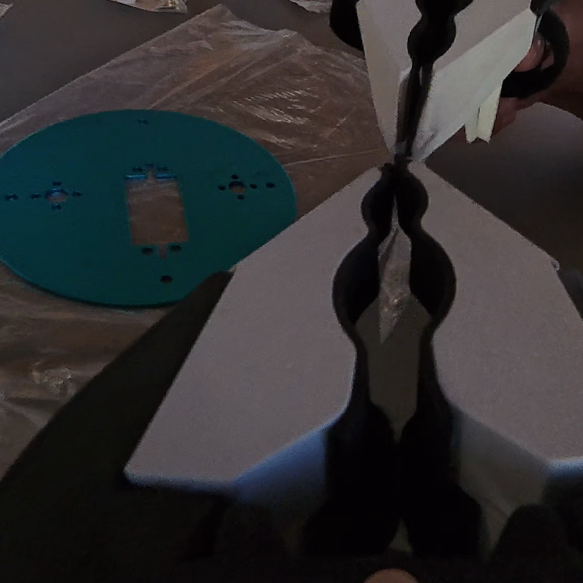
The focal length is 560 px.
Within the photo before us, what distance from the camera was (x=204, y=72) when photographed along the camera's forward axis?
0.32m

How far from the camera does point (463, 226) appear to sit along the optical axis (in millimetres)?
102

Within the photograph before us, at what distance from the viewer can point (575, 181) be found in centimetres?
30.5

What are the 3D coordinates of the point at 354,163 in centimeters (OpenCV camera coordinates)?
(3.5, -6.9, 28.5)

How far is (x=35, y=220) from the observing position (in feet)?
0.76

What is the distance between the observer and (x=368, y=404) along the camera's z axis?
199mm

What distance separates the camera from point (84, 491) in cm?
7.2

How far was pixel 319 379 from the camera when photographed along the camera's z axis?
79mm

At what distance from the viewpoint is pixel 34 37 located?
31.3 centimetres

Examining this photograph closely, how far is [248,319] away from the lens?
0.295ft
